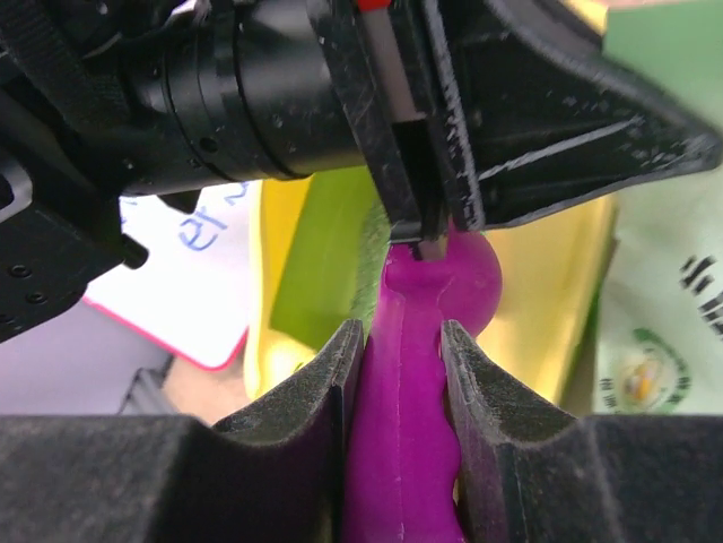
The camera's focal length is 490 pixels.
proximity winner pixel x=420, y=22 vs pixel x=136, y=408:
Pixel x=420, y=22
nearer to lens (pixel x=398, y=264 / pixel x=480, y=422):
Pixel x=480, y=422
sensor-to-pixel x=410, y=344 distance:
5.0 inches
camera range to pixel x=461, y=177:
5.6 inches
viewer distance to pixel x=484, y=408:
3.1 inches
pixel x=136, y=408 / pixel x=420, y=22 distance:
29.3 inches
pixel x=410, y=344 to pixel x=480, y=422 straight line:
2.1 inches
